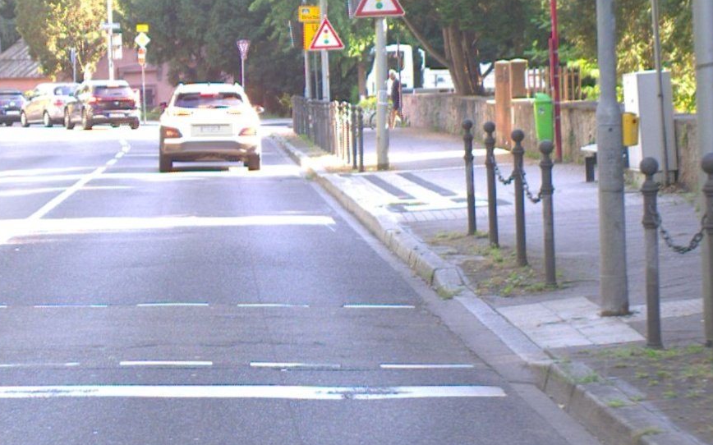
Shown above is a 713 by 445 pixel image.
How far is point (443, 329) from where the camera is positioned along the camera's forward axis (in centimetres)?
1818

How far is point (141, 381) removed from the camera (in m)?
14.9

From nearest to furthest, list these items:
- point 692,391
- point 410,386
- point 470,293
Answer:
point 692,391
point 410,386
point 470,293

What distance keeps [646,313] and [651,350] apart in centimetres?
123

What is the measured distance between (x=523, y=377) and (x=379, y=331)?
293 cm

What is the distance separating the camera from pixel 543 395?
1448 cm

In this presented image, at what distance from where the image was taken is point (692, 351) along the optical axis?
51.8 ft

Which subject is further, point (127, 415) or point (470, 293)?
point (470, 293)

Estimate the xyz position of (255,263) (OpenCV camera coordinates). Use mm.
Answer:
(-880, 361, 24598)

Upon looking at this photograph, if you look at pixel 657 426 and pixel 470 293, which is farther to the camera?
pixel 470 293

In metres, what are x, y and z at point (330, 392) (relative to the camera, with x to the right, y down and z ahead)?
(-0.13, 0.87, 14.51)

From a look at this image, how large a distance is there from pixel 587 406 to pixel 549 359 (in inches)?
92.0

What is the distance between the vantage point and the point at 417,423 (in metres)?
13.2

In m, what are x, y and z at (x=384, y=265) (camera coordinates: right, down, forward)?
(0.24, 0.37, 24.53)

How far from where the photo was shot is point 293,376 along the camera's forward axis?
49.7 ft

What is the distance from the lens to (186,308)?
64.8 feet

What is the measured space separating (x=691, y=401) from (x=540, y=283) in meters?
7.76

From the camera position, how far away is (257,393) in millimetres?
14191

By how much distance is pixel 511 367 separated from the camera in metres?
15.7

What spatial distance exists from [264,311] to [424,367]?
3.77 metres

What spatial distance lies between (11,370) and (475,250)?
9.60m

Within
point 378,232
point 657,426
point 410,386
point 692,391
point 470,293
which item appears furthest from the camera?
point 378,232

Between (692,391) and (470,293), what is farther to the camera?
(470,293)
